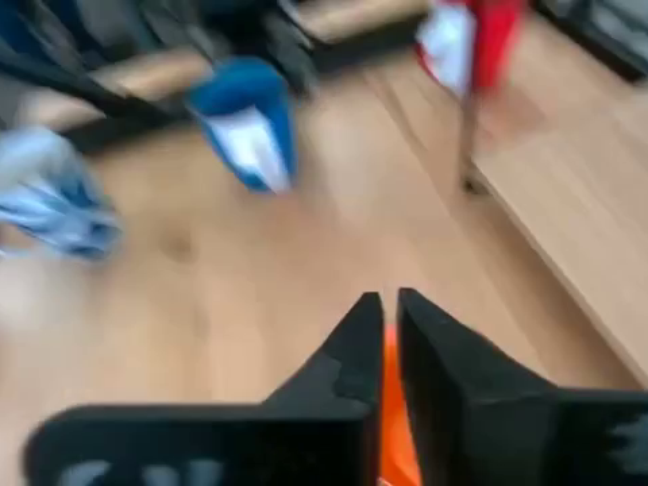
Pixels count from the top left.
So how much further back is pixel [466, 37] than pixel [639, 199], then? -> about 10.0 centimetres
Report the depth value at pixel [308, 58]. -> about 55.8 centimetres
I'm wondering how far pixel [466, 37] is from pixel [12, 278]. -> about 51.3 centimetres
